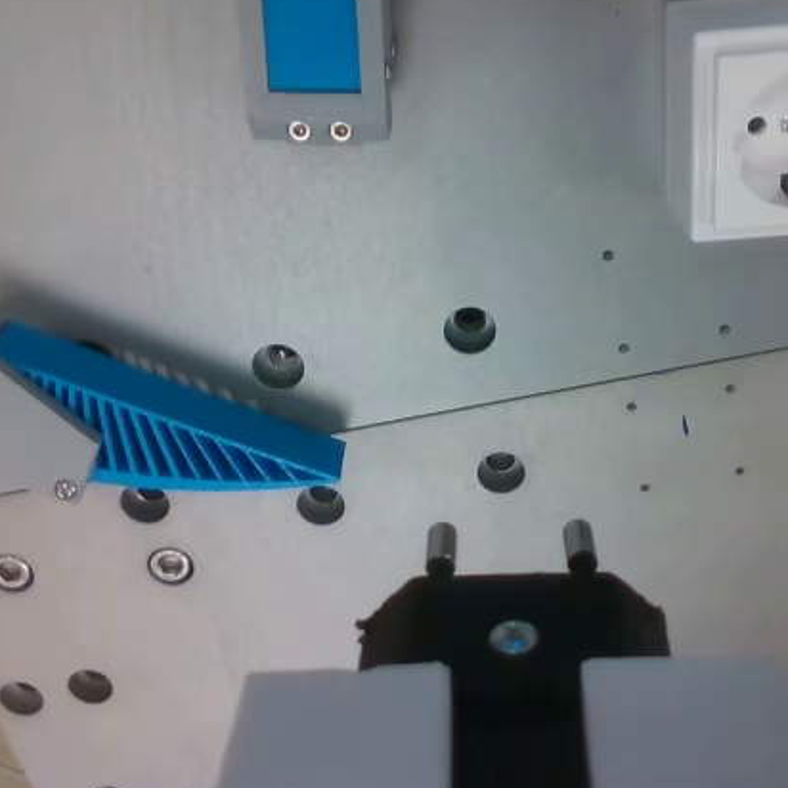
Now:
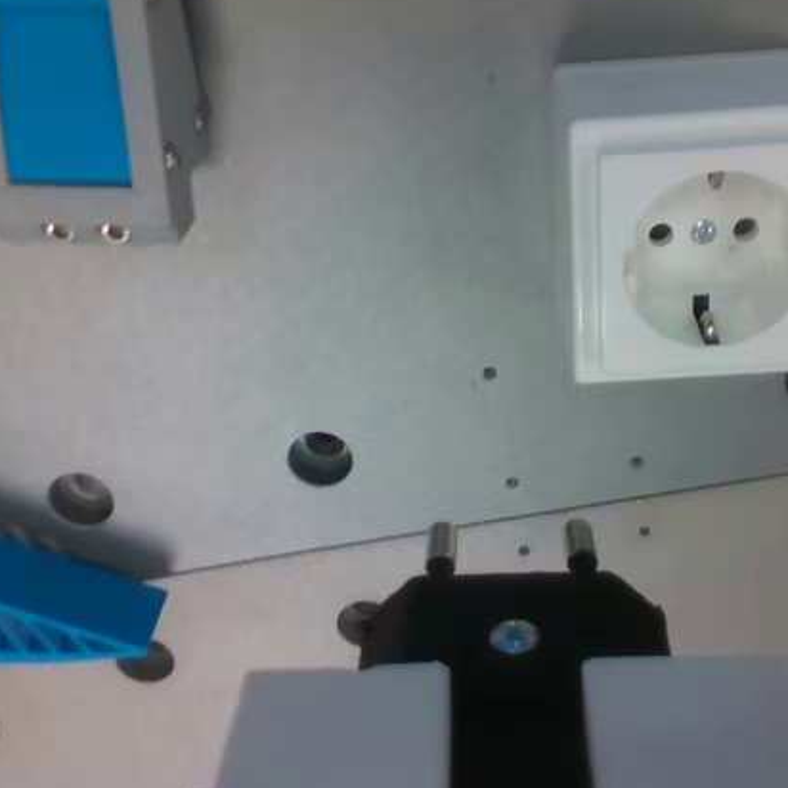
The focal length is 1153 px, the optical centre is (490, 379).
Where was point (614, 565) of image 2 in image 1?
[704, 418]
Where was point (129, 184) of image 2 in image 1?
[358, 90]
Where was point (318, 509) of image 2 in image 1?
[465, 374]
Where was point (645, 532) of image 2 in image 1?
[730, 389]
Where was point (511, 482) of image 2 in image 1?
[623, 348]
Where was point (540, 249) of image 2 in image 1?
[652, 150]
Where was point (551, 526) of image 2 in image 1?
[654, 385]
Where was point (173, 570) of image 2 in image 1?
[347, 427]
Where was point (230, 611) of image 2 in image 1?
[391, 462]
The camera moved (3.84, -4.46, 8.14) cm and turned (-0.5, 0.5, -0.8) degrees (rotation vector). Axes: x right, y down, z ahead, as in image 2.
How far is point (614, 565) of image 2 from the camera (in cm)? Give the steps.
Same point in image 1: (704, 418)
Lens distortion: small
Without the rotation = (704, 418) rotated by (0.5, -0.5, 0.8) degrees = (693, 411)
Shift in y = 411 - 565 = -154 px
Pixels from centre = 411 - 379 = 32 px
Depth = (focal length · move down - pixels from centre · move ahead) / shift = (1153 · (-4.46) - 32 · 8.14) / (-154) = (-5142.38 - 260.48) / (-154) = -5402.86 / (-154) = 35.1 cm
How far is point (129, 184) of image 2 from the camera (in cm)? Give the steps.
Same point in image 1: (358, 90)
Lens distortion: small
Without the rotation = (358, 90) rotated by (0.5, -0.5, 0.8) degrees = (352, 77)
Shift in x = 352 - 129 = 223 px
Pixels from centre = 352 - 490 = -138 px
Depth = (focal length · move right - pixels from centre · move ahead) / shift = (1153 · 3.84 - (-138) · 8.14) / 223 = (4427.52 - (-1123.32)) / 223 = 5550.84 / 223 = 24.9 cm
